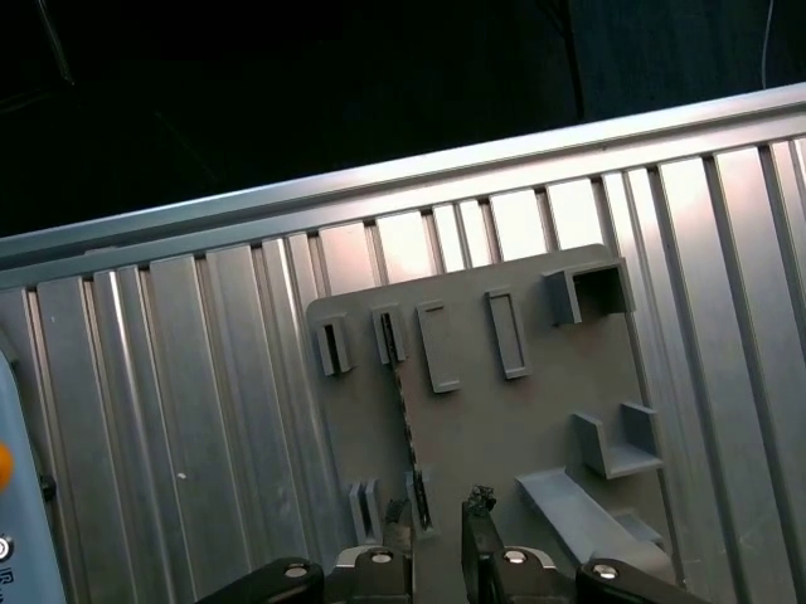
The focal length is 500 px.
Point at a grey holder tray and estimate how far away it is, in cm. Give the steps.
Location: (513, 351)
Opposite edges: (339, 469), (647, 408)
Size in the image = √((647 − 339)² + (469 − 408)²) = 314 px
Actual size ≈ 20.0 cm
Distance = focal length × actual size ÷ size in the image = 500 × 20.0 ÷ 314 = 31.8 cm
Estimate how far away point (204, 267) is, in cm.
34.4
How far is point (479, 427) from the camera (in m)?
0.33
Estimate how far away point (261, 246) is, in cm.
34.4
